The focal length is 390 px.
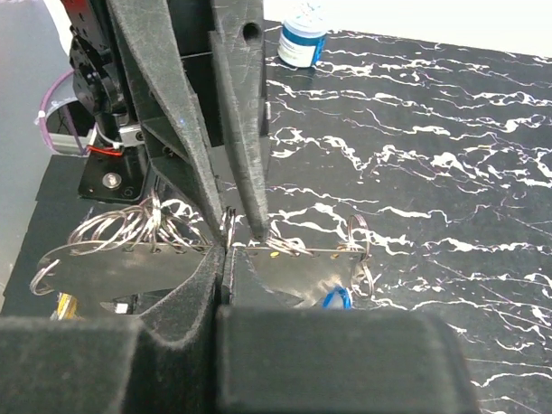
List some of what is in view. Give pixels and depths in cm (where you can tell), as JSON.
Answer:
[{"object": "round blue-and-white disc", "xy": [304, 36], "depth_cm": 54.2}, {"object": "flat metal plate", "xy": [140, 250]}, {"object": "thin silvery keyring", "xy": [228, 223]}]

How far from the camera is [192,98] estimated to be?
0.149 metres

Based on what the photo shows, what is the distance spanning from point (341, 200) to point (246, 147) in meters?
0.335

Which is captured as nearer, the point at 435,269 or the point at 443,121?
the point at 435,269

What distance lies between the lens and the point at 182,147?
160 millimetres

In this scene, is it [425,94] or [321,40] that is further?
[425,94]

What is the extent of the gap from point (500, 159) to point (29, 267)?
23.01 inches

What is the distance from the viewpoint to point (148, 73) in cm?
14.3

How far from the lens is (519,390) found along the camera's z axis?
1.265 ft

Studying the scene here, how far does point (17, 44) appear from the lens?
52.2cm

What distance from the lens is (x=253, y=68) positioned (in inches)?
6.01

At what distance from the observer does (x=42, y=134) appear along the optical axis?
44.7 centimetres

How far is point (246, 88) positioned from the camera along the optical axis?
0.151 m

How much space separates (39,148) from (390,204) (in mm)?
420

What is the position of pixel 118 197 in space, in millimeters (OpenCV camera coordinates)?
(-172, -10, 416)

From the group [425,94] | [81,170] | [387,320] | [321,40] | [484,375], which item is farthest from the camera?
[425,94]

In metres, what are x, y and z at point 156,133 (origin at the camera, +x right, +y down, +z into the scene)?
(-0.054, -0.033, 0.173)
